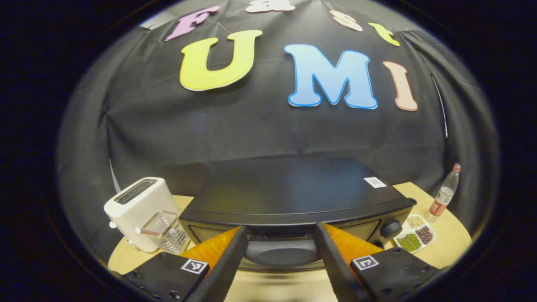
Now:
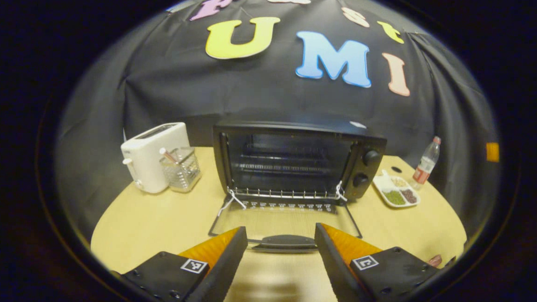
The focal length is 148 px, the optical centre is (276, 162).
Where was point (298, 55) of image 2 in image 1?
[290, 78]
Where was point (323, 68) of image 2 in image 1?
[321, 91]
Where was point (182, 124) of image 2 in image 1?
[162, 181]
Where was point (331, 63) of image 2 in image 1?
[329, 84]
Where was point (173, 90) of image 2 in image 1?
[153, 131]
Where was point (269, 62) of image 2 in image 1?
[256, 91]
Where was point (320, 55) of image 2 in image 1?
[315, 74]
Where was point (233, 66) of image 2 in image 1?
[212, 100]
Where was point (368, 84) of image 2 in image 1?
[374, 105]
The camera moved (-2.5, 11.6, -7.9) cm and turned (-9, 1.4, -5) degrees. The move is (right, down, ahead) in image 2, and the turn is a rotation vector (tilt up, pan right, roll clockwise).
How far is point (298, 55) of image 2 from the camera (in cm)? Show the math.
Same point in image 1: (290, 78)
Lens distortion: too large to triangulate
Depth by eye: about 43.4 cm
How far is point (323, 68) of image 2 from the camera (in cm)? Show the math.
Same point in image 1: (321, 91)
Lens distortion: too large to triangulate
Depth by eye: about 45.7 cm
